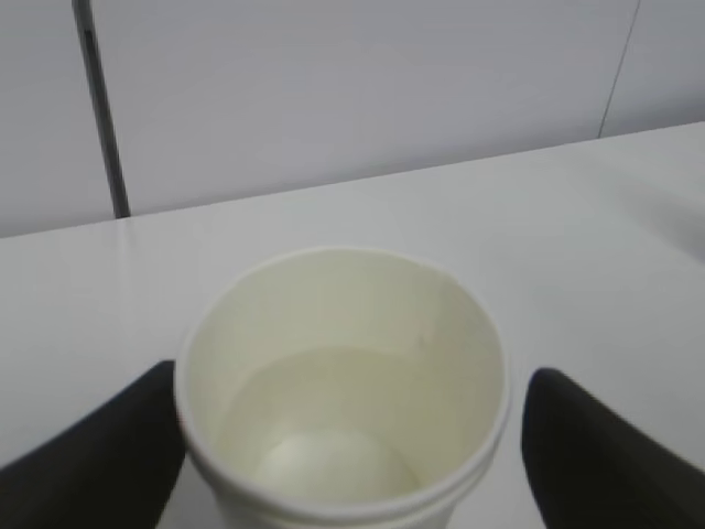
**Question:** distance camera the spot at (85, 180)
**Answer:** Approximately 0.309 m.

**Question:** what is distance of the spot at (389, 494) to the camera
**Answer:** Close to 0.177 m.

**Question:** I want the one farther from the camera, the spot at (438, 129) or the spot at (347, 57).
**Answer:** The spot at (438, 129) is the farther one.

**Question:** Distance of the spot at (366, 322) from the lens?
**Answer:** 0.160 m.

